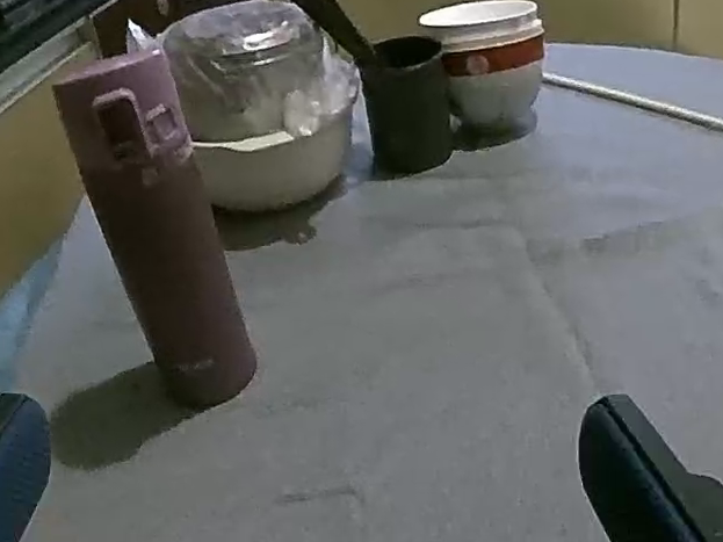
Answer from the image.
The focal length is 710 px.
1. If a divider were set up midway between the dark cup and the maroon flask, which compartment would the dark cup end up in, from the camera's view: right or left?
right
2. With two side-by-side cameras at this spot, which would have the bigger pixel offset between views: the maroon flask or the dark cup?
the maroon flask
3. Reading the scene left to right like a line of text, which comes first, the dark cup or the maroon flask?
the maroon flask
